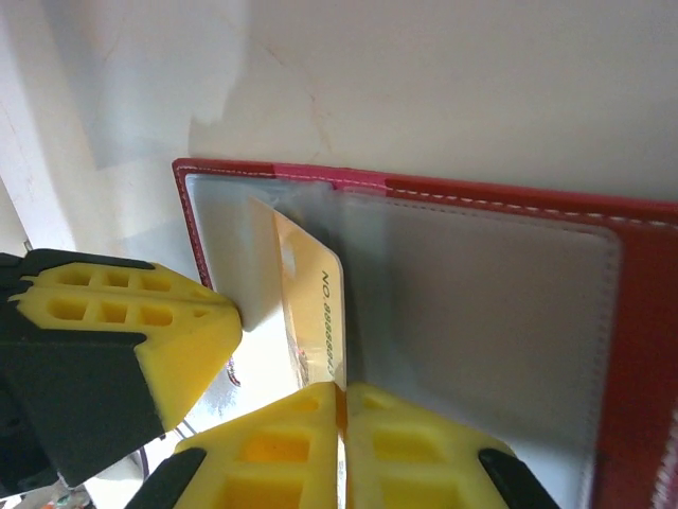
What distance is the point at (x=334, y=244) from the camera at? Answer in a sentence. -> The point at (x=334, y=244) has a depth from the camera of 10.7cm.
The point at (x=350, y=231) and the point at (x=539, y=231): which of them is farther from the lens? Answer in a sentence. -> Comparing the point at (x=350, y=231) with the point at (x=539, y=231), the object at greater depth is the point at (x=350, y=231).
Camera distance of the point at (x=462, y=256)? Answer in a sentence. -> The camera is separated from the point at (x=462, y=256) by 8.3cm.
Work out how far the point at (x=658, y=68) is from the camera's viewpoint. Answer in a sentence. -> Relative to the camera, the point at (x=658, y=68) sits at a depth of 5.3cm.
From where this photo was taken, how far away is the point at (x=506, y=332)? Answer in a sentence. -> Relative to the camera, the point at (x=506, y=332) sits at a depth of 8.2cm.
Less than 3cm from the camera: is that where the point at (x=616, y=242) is? -> No
